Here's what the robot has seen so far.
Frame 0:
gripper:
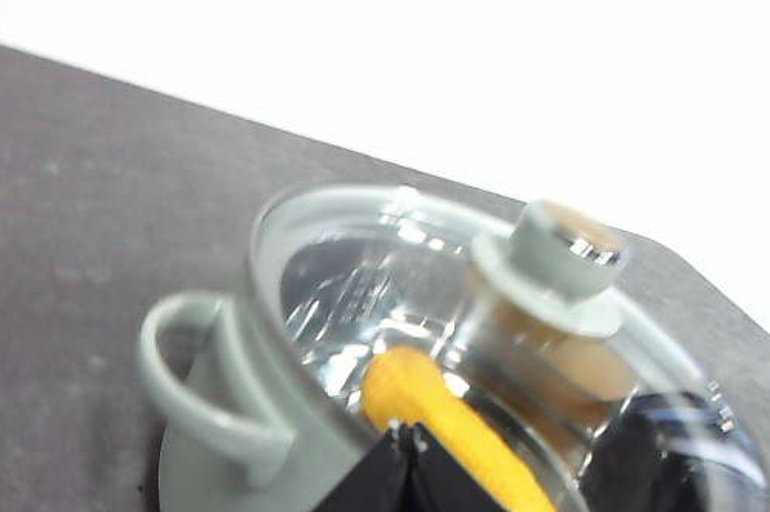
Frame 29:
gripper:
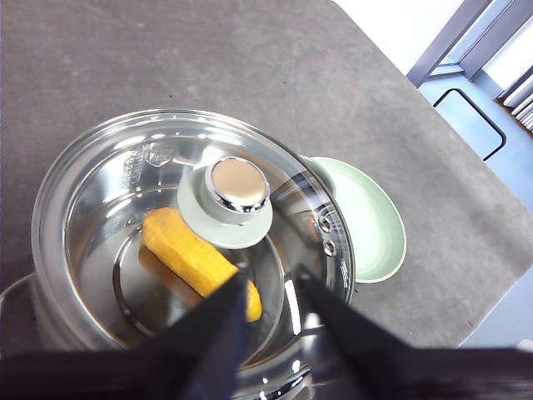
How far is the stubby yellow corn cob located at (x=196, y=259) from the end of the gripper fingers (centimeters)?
21.5 cm
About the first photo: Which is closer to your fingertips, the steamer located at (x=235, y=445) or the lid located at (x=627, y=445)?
the steamer
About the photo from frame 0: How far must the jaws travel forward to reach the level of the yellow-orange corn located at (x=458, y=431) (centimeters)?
16.8 cm
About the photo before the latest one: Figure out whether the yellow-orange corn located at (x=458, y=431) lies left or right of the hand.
right
